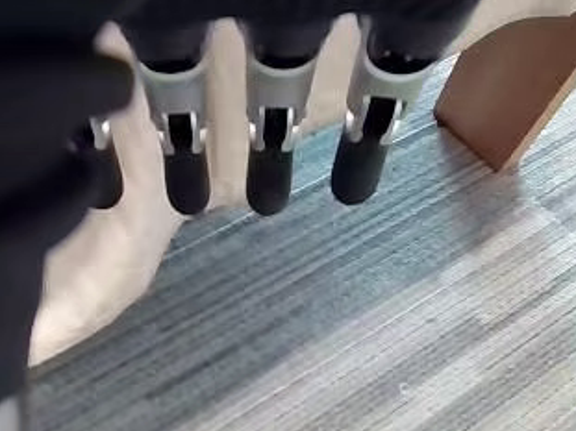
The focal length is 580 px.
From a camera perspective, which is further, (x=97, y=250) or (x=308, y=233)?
(x=308, y=233)

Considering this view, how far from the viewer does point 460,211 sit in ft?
2.754

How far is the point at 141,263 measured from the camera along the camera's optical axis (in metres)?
0.352

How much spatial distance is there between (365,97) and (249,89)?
1.39 inches

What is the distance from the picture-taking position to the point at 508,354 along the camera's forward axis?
0.714 m

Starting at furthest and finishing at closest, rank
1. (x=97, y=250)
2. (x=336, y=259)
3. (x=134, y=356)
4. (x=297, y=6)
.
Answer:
(x=336, y=259), (x=134, y=356), (x=97, y=250), (x=297, y=6)

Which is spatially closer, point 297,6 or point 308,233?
point 297,6

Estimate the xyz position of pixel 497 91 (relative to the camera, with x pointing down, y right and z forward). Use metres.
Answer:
(-0.159, 0.279, 0.841)

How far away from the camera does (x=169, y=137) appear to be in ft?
0.574

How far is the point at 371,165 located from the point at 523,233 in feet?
2.392

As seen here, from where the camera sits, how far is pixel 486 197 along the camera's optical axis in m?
0.861

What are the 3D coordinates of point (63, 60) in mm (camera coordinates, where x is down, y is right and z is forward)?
(-16, -24, 65)

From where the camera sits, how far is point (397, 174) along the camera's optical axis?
86.3 cm

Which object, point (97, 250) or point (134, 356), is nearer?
point (97, 250)

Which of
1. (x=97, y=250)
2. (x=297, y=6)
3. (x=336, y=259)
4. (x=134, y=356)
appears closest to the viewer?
(x=297, y=6)

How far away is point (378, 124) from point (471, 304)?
25.53 inches

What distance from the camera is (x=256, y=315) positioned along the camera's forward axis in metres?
0.700

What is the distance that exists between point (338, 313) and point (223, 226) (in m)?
0.191

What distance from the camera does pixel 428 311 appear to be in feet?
2.419

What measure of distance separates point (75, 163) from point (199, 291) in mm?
648

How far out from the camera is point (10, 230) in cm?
6.7

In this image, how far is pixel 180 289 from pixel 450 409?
35.6cm

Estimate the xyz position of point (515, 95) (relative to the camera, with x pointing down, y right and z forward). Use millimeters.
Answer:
(-151, 298, 825)
